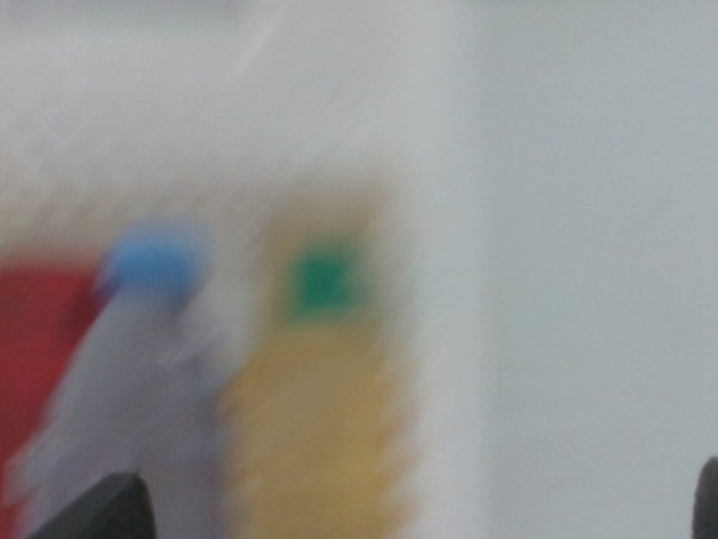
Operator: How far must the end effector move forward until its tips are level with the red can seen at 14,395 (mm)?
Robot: 188 mm
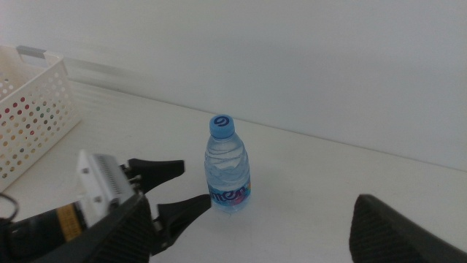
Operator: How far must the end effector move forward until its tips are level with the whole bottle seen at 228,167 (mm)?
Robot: 297 mm
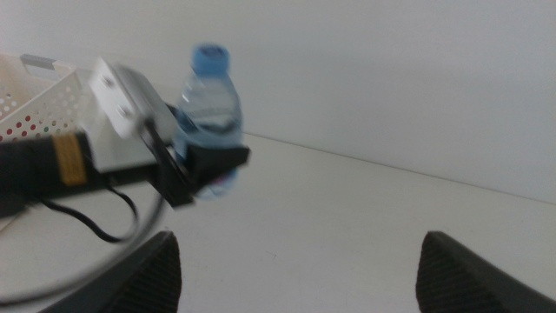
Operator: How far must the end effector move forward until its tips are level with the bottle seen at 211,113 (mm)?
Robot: 215 mm
